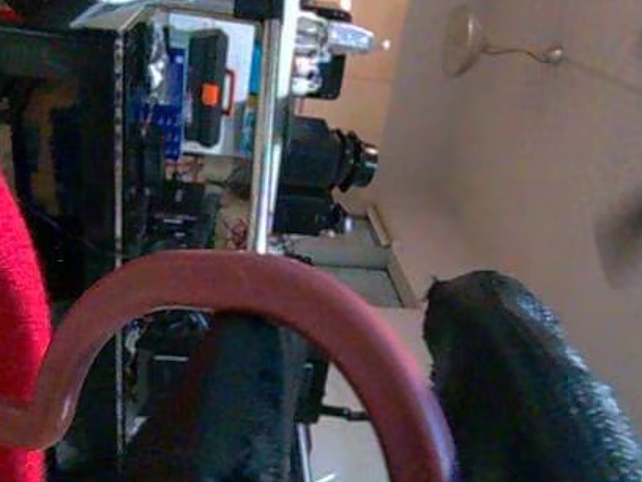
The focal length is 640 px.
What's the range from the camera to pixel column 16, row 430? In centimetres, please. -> 11 centimetres
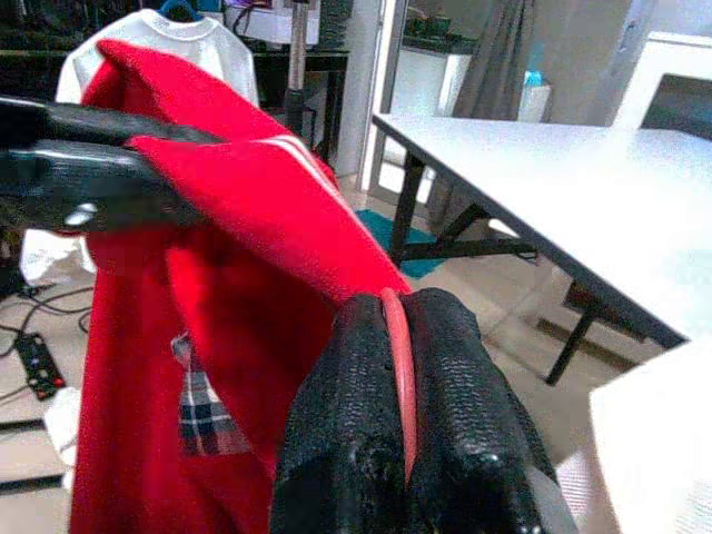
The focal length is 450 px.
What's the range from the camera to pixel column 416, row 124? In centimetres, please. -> 73 centimetres
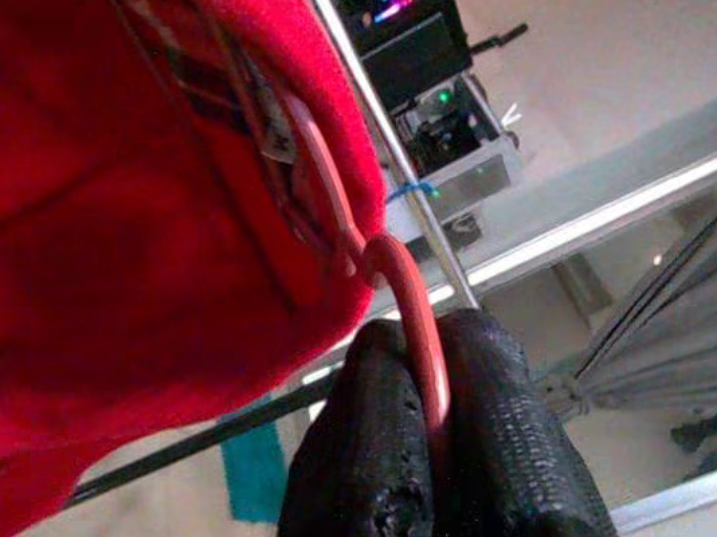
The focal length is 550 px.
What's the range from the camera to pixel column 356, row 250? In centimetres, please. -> 10 centimetres
